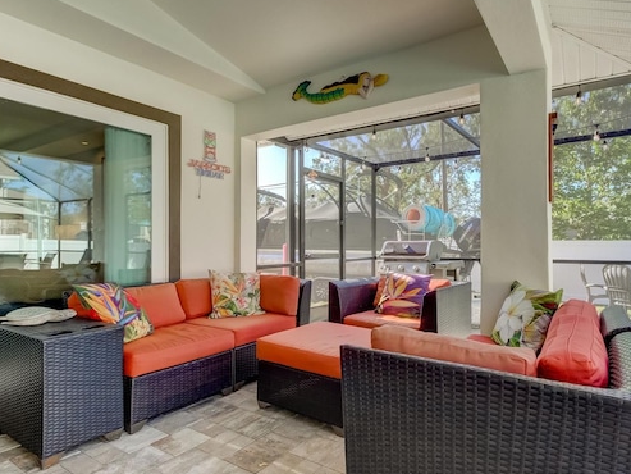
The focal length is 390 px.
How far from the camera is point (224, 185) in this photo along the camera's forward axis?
15.1ft

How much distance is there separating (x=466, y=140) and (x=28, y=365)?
193 inches

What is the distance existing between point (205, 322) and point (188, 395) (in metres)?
0.76

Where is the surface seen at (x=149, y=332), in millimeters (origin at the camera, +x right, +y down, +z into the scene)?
(-1252, 723, 3077)

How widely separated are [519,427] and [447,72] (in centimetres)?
289

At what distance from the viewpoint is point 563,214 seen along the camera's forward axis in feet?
15.6

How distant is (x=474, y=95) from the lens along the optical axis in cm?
326

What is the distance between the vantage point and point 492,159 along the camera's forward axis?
2987 mm

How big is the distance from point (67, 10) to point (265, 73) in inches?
68.6

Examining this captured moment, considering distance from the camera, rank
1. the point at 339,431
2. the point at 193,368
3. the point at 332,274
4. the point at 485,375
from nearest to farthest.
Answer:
the point at 485,375 < the point at 339,431 < the point at 193,368 < the point at 332,274

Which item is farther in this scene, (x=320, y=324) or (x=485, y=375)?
(x=320, y=324)

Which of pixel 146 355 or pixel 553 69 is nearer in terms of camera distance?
pixel 146 355

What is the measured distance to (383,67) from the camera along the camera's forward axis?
11.7ft

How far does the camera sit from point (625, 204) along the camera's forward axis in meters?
4.44

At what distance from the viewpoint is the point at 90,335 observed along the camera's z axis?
2.38 metres

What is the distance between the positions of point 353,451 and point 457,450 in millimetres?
436

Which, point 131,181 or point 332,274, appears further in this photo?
point 332,274

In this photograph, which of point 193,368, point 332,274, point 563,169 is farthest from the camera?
point 332,274

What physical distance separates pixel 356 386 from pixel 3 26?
11.4 feet

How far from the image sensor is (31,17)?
297 cm

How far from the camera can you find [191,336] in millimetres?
3002

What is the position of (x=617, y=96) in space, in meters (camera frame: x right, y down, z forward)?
(3.13, -1.45, 3.77)

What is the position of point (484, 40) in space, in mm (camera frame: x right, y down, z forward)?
(1344, -1561, 2973)
